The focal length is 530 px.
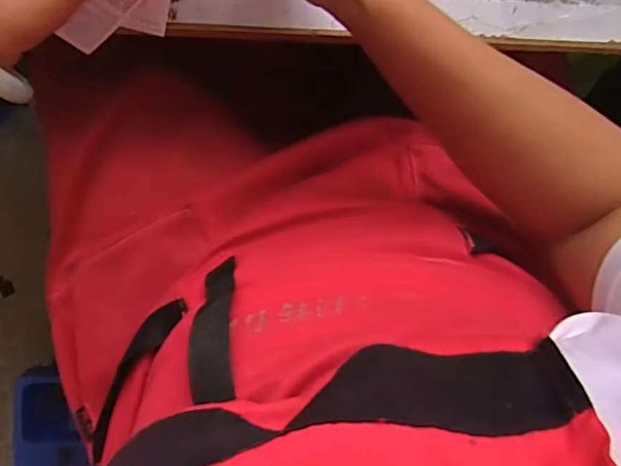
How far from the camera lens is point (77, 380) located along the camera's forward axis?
41.9cm

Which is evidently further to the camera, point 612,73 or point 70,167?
point 612,73

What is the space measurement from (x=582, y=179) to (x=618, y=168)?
20 mm

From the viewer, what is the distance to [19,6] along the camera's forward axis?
0.784 ft

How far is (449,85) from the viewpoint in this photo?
31.0cm

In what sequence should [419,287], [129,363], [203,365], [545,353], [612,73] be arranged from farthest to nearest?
1. [612,73]
2. [129,363]
3. [419,287]
4. [203,365]
5. [545,353]

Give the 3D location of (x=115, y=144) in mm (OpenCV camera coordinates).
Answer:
(-147, -68, 385)

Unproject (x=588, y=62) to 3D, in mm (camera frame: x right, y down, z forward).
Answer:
(425, -265, 807)

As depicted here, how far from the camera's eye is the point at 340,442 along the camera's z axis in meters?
0.202

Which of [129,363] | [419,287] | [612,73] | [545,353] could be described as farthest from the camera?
[612,73]

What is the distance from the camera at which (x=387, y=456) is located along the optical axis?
0.199 m

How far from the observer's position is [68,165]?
0.390m

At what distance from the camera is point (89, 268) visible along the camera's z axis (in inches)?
15.36

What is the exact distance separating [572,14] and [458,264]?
0.724ft

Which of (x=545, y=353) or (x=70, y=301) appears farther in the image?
(x=70, y=301)

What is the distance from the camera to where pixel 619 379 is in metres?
0.225

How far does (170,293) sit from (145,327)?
0.029m

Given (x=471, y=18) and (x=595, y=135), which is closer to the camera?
(x=595, y=135)

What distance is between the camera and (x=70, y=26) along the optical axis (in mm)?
312

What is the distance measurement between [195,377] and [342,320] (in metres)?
0.086

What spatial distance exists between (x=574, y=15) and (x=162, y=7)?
1.004 ft

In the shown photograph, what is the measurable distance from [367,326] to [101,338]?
0.688ft

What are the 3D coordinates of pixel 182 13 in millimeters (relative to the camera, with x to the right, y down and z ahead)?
(-89, -152, 347)
